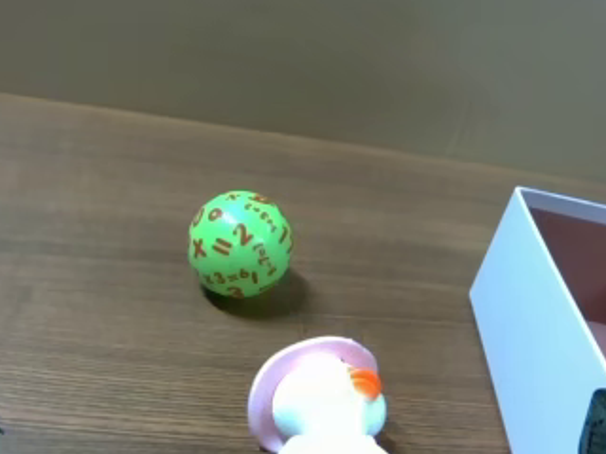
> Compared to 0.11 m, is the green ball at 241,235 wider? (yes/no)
no
